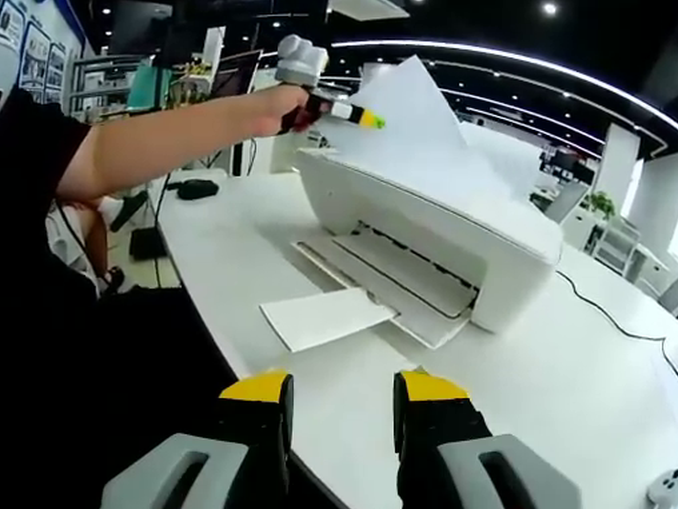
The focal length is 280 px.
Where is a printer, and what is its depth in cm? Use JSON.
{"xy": [470, 259], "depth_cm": 28.4}
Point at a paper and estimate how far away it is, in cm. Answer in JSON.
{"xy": [307, 322], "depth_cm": 23.6}
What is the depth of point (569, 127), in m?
3.935
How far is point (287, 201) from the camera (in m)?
0.648
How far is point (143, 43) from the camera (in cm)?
117.6
